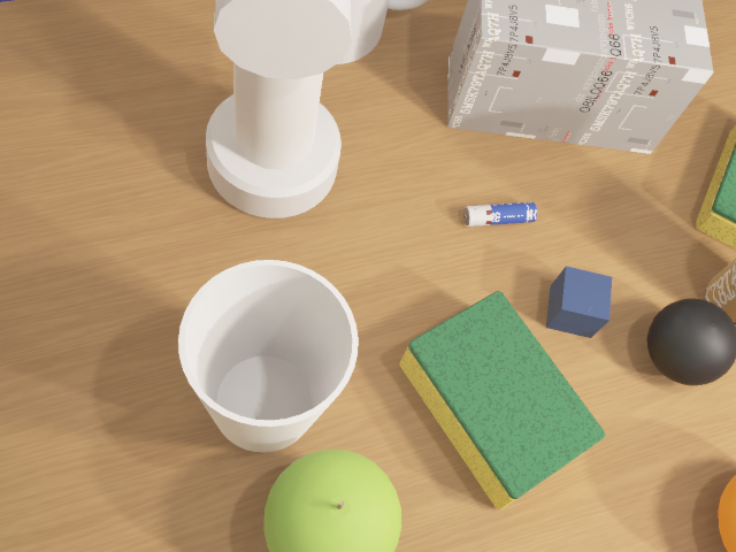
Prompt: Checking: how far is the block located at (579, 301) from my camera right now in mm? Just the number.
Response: 549

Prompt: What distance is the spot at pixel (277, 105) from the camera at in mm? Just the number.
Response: 496

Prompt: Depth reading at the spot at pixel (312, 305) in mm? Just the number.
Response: 471

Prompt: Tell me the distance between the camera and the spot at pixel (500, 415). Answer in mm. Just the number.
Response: 502

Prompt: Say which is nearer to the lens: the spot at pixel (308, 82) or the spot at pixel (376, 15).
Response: spot at pixel (308, 82)

